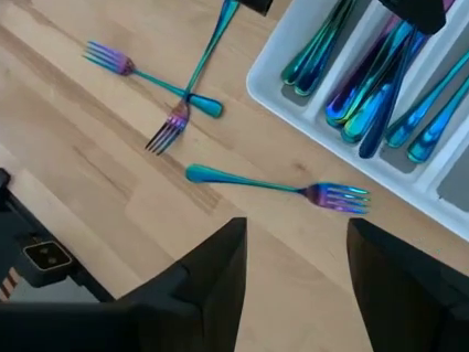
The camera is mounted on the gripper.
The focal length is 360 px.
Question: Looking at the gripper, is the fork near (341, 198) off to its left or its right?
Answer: right

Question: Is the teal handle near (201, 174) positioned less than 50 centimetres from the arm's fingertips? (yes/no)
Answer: Yes.

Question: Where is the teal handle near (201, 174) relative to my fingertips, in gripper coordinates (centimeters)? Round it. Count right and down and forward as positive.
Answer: [-8, 9, 27]

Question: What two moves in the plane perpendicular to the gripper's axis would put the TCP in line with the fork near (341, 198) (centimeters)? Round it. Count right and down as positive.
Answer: [6, 9]

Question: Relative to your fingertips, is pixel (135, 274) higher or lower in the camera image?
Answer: Lower.

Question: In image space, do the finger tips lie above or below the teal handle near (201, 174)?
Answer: Below.

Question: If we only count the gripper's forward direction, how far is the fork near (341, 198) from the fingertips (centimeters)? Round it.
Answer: 22

